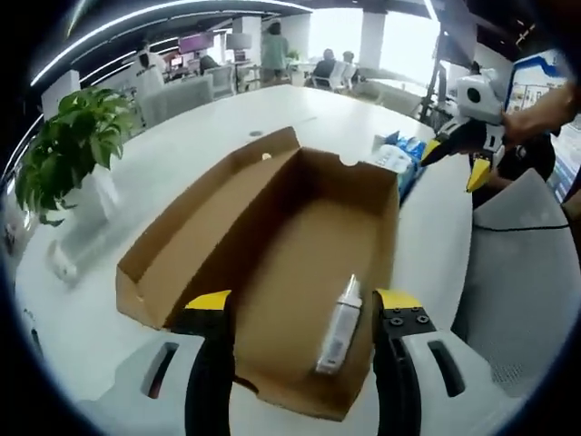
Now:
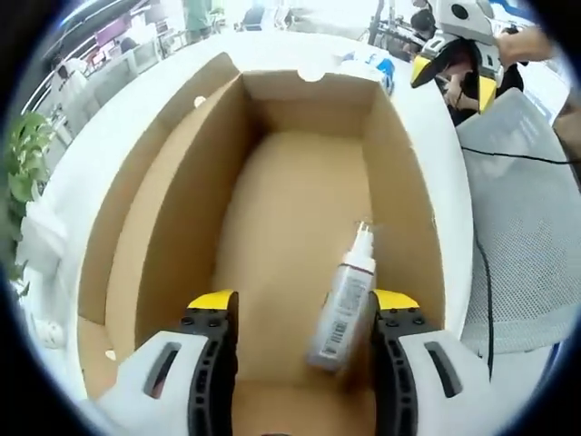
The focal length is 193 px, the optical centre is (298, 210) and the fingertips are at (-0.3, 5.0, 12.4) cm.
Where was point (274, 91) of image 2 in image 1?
[321, 166]
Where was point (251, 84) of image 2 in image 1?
[306, 157]
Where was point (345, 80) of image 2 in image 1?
[372, 169]
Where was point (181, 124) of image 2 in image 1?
[249, 168]
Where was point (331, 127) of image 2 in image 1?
[358, 203]
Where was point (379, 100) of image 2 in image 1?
[393, 189]
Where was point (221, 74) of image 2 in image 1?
[286, 143]
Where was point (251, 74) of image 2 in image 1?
[307, 150]
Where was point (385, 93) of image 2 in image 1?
[401, 182]
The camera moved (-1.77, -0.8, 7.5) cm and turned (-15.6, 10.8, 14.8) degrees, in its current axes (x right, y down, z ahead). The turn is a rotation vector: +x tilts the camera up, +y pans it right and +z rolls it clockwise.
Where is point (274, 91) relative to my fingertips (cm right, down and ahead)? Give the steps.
In image 1: (321, 166)
Lens distortion: too large to triangulate
Depth by eye ≈ 18.4 cm
Right of the camera ≈ -2.7 cm
Down from the camera ≈ -13.3 cm
Offset = (right, down, depth) - fingertips = (-2.7, -13.3, 18.4) - (-0.3, 5.0, 12.4) = (-2.4, -18.3, 6.0) cm
Between the fingers? no
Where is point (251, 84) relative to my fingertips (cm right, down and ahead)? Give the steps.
In image 1: (306, 157)
Lens distortion: too large to triangulate
Depth by eye ≈ 17.5 cm
Right of the camera ≈ -5.2 cm
Down from the camera ≈ -13.9 cm
Offset = (right, down, depth) - fingertips = (-5.2, -13.9, 17.5) - (-0.3, 5.0, 12.4) = (-4.9, -18.9, 5.1) cm
Between the fingers? no
